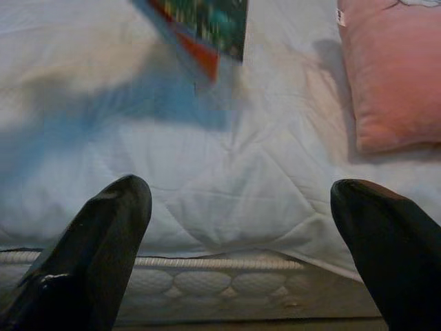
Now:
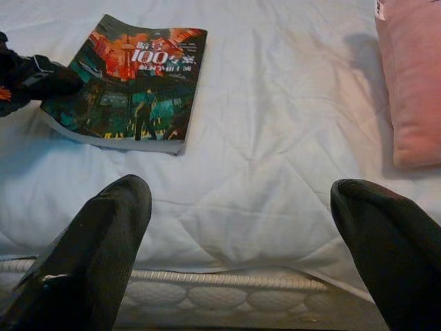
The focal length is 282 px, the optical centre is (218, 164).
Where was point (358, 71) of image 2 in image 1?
[325, 71]
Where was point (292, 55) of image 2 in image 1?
[266, 58]
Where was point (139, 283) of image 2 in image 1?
hidden
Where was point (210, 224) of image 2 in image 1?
[194, 208]
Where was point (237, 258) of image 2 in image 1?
[220, 239]
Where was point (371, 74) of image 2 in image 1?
[337, 75]
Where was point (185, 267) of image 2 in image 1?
[172, 251]
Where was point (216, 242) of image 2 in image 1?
[200, 225]
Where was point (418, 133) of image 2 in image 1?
[376, 121]
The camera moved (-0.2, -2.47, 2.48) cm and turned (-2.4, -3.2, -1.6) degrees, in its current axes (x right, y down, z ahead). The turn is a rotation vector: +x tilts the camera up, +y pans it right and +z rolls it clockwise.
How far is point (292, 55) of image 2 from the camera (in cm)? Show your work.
Match in image 1: (266, 58)
Lens distortion: small
With the camera's turn undone = (266, 58) rotated by (2.4, 3.2, 1.6) degrees = (287, 45)
Parallax in y = 45 − 55 = -10 px
Pixels from centre = 45 − 164 = -119 px
Depth = (focal length × move down − pixels from centre × move ahead) ÷ parallax = (282 × (-2.47) − (-119) × 2.48) ÷ (-10) = (-696.54 − (-295.12)) ÷ (-10) = -401.42 ÷ (-10) = 40.1 cm
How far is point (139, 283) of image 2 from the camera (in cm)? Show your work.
Match in image 1: hidden, so can't triangulate
Depth ≈ 31.1 cm
